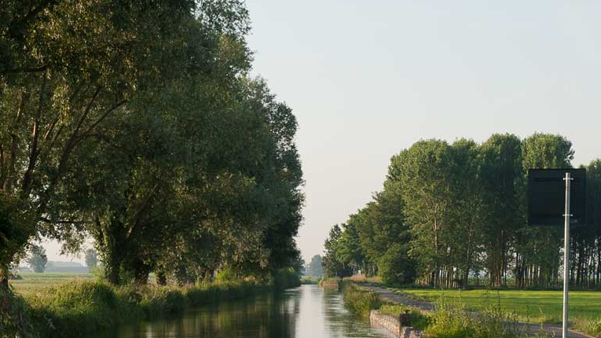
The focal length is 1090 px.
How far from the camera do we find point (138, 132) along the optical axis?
123ft

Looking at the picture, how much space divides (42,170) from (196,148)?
6.08 meters

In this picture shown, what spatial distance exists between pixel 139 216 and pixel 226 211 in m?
4.20

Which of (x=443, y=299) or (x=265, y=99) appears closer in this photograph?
(x=443, y=299)

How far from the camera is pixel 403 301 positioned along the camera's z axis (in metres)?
61.6

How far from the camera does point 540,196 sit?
1850cm

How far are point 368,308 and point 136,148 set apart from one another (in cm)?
2506

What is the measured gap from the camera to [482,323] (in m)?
26.5

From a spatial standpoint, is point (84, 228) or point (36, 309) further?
point (84, 228)

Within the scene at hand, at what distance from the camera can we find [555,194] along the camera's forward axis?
60.6 ft

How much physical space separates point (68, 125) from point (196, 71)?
24.1 ft

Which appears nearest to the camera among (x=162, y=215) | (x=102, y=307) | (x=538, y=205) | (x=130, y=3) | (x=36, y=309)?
(x=538, y=205)

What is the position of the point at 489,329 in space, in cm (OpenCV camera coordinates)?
(432, 367, 2498)

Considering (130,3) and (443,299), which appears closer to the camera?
(130,3)

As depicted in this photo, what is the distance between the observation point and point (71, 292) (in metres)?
41.3

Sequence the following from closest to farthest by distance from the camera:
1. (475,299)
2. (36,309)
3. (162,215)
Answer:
(36,309)
(162,215)
(475,299)

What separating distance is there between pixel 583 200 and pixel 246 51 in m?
42.2

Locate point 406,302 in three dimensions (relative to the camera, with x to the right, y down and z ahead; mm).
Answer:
(5808, 7289, 59959)

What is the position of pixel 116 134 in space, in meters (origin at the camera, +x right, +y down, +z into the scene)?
(-6.28, -1.17, 37.42)

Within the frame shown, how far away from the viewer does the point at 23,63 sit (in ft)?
86.7

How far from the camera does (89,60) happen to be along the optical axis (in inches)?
1099

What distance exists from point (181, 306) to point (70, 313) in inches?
892

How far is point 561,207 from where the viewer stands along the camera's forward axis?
1844cm
